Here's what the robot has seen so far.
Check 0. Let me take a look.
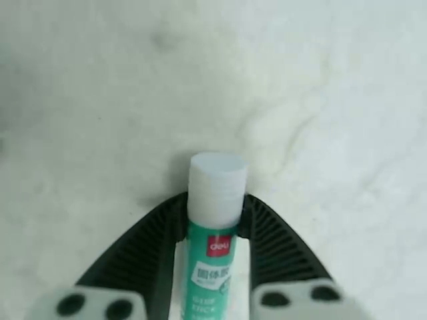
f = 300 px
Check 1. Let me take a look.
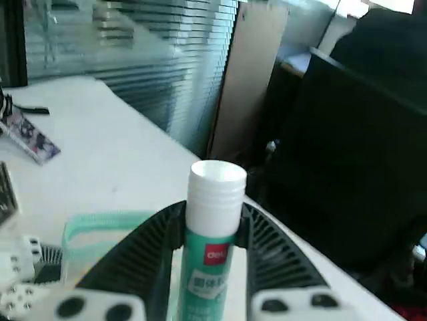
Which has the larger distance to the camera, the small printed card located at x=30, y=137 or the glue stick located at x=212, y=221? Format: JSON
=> {"answer": "small printed card"}
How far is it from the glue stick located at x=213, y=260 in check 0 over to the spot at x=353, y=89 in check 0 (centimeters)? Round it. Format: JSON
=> {"answer_cm": 9}
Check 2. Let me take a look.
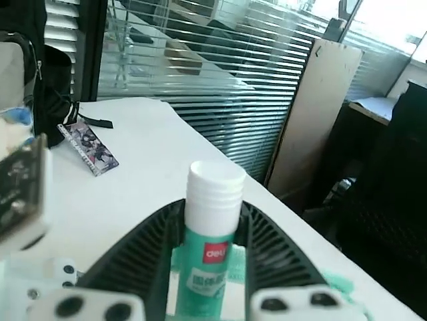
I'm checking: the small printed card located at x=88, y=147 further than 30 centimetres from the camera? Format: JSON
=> {"answer": true}
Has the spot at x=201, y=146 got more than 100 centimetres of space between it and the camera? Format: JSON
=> {"answer": false}
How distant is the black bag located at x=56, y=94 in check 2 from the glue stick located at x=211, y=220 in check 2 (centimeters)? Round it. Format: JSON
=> {"answer_cm": 41}
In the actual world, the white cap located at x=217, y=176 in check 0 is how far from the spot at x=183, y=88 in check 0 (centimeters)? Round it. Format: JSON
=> {"answer_cm": 4}
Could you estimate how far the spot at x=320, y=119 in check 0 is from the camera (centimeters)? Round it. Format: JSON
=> {"answer_cm": 12}
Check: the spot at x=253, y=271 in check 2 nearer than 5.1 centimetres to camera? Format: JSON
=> {"answer": false}
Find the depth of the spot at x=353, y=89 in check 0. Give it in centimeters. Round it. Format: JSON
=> {"answer_cm": 12}
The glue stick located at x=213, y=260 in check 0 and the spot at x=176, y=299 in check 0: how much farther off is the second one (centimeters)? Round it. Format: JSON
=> {"answer_cm": 4}
